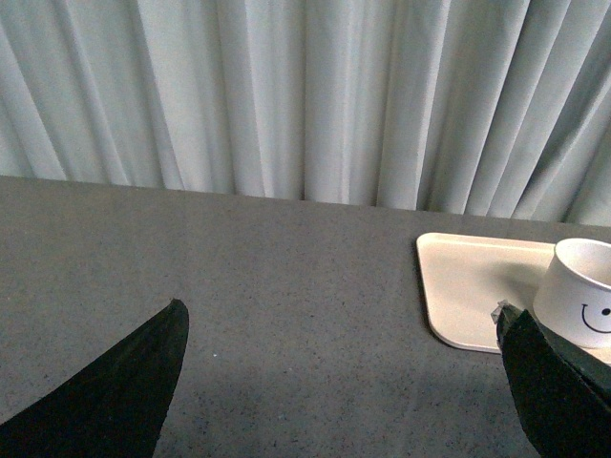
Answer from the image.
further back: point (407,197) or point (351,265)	point (407,197)
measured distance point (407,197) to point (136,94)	19.8 inches
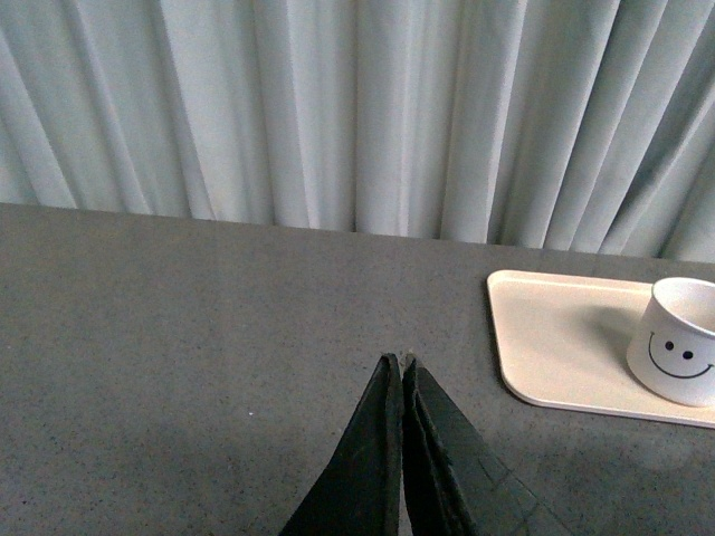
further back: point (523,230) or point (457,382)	point (523,230)
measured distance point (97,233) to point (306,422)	20.2 inches
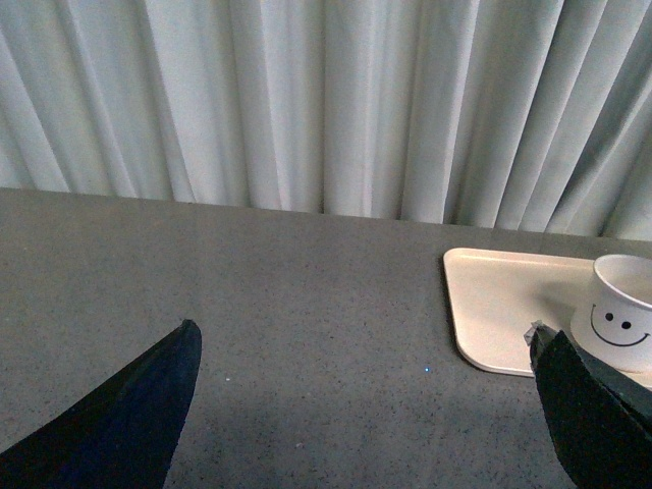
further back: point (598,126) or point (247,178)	point (247,178)
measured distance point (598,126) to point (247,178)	21.3 inches
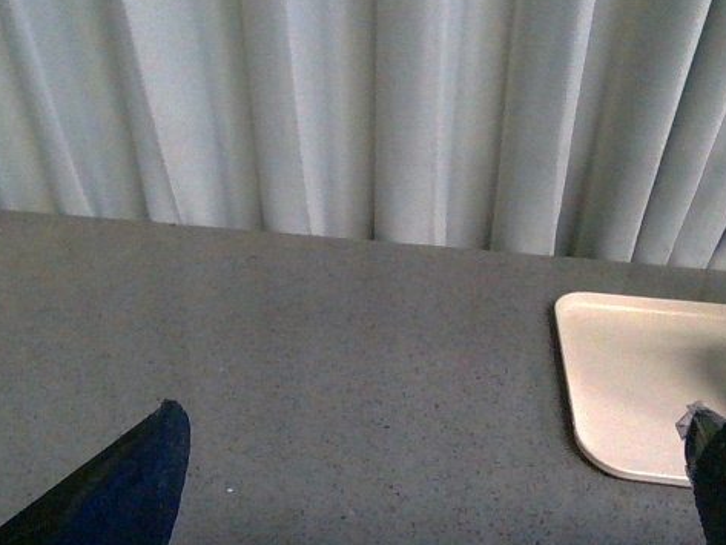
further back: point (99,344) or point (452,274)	point (452,274)
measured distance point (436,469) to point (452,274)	11.1 inches
